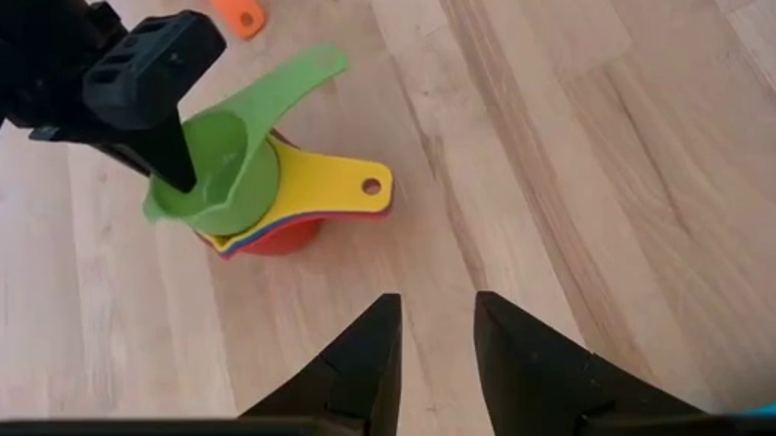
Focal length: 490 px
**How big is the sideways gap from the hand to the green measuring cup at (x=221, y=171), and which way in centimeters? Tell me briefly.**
Something like 11.3cm left.

